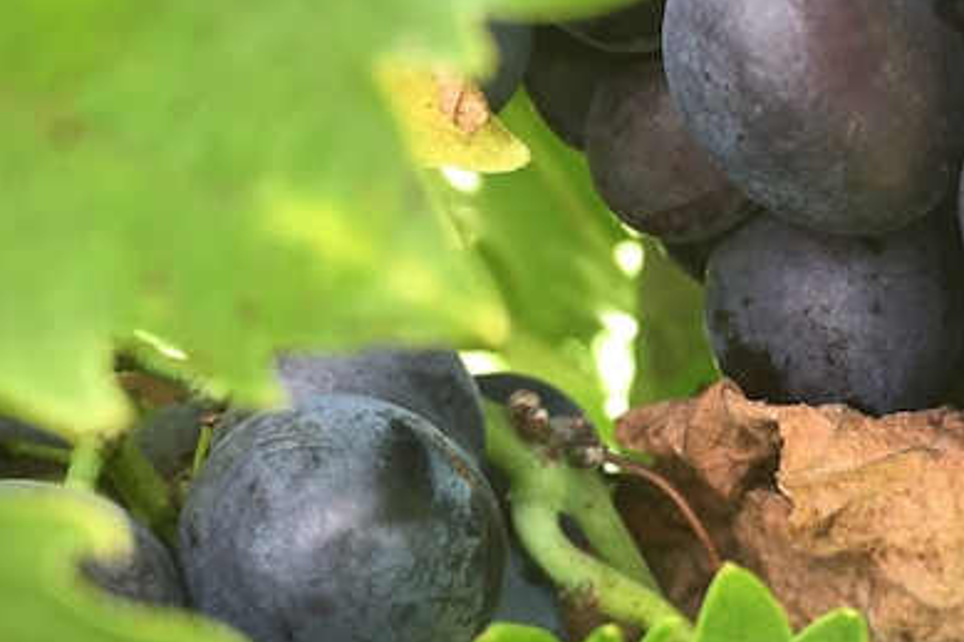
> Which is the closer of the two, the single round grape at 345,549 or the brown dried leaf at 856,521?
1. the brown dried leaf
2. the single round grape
2
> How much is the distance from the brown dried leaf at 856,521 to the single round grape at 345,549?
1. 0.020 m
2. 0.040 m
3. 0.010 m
2
